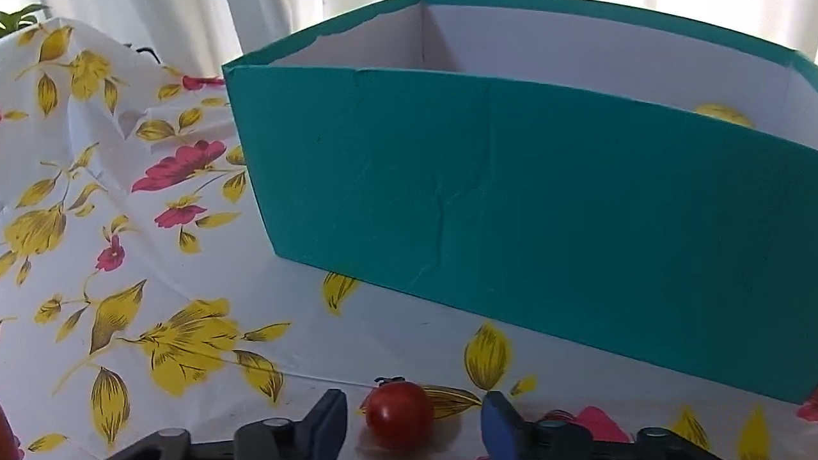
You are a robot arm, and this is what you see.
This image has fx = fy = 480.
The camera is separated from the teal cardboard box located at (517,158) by 15 centimeters.
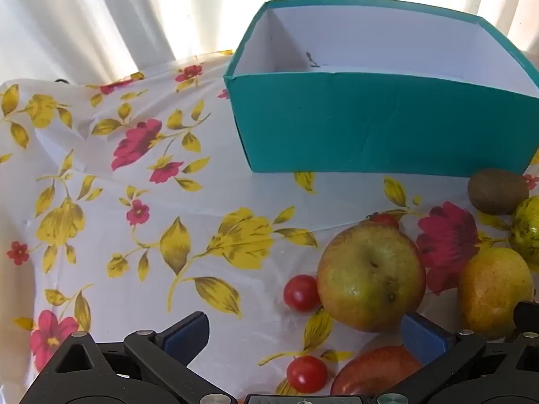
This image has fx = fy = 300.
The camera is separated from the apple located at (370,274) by 17 centimeters.
